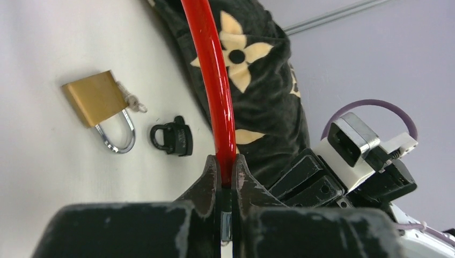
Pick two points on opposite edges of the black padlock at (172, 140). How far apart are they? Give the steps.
True span ≈ 5.7 cm
Edges: (165, 124), (179, 156)
Apparent span = √((179 − 165)² + (156 − 124)²) = 35 px
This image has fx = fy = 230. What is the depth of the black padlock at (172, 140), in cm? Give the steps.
Depth = focal length × true span / apparent span = 230 × 5.7 / 35 = 37.5 cm
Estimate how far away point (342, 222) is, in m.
0.03
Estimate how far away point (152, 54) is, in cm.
40.6
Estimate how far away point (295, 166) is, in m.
0.25
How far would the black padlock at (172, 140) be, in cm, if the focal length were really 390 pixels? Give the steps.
Depth = focal length × true span / apparent span = 390 × 5.7 / 35 = 63.5 cm
